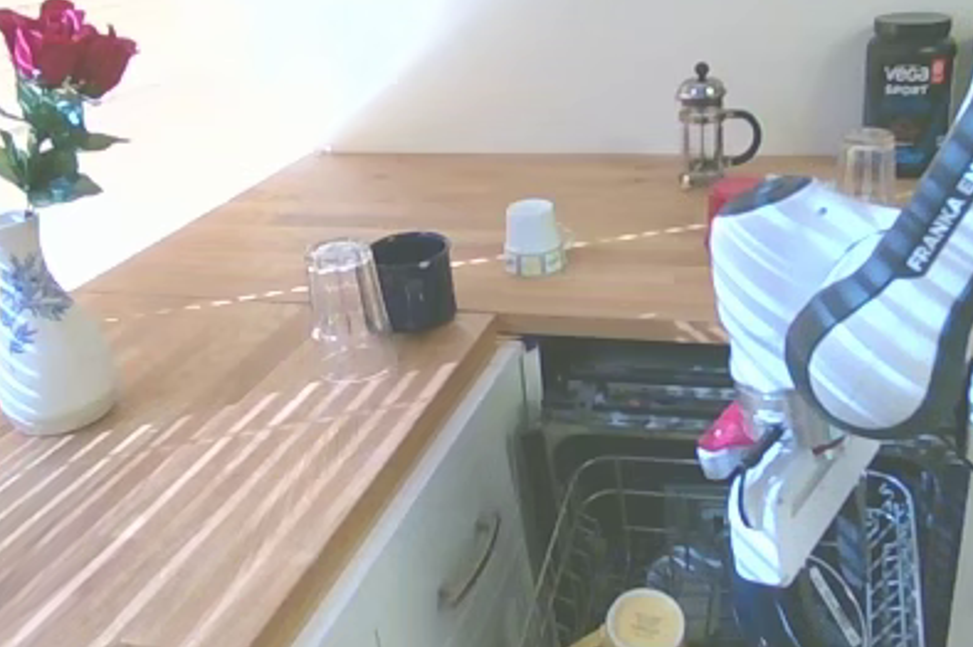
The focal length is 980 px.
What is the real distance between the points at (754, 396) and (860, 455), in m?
0.136
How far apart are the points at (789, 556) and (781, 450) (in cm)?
7.2
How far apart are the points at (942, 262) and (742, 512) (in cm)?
23.0
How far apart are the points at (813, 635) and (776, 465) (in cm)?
15.8
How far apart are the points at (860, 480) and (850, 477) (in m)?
0.038
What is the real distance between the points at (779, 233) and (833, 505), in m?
0.224
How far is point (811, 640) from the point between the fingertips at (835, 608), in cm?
4.8
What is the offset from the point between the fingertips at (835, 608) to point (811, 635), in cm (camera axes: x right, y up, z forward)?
-3.0, -0.7, -4.0
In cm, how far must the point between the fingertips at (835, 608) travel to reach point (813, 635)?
5.1
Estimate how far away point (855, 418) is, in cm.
54.8
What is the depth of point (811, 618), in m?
0.720
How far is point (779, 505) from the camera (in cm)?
65.4
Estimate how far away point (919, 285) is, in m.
0.515
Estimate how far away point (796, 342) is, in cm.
56.2
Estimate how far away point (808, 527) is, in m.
0.689
